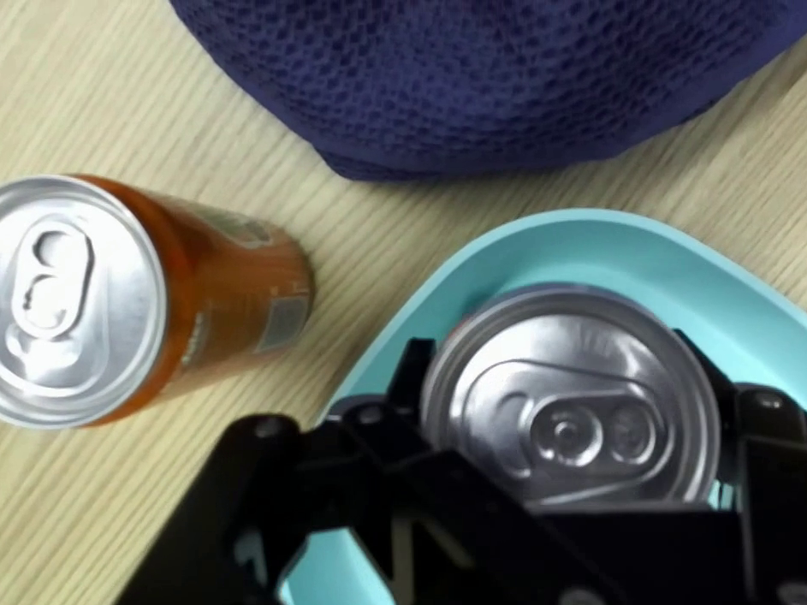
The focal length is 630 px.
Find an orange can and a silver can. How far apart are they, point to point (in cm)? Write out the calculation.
Orange can: pixel (118, 292), depth ≈ 13.0 cm
Silver can: pixel (567, 394), depth ≈ 13.2 cm
Difference across the image ≈ 9.6 cm
Depth difference = 13.2 - 13.0 = 0.2 cm
Total distance = sqrt(difference across the image^2 + depth difference^2) = sqrt(9.6^2 + 0.2^2) = 9.6 cm
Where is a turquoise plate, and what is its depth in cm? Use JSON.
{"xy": [609, 249], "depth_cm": 22.1}
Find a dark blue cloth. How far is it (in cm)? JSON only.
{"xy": [430, 86], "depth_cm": 18.0}
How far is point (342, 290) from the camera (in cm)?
24.2
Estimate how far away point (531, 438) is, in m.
0.13
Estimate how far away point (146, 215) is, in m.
0.13
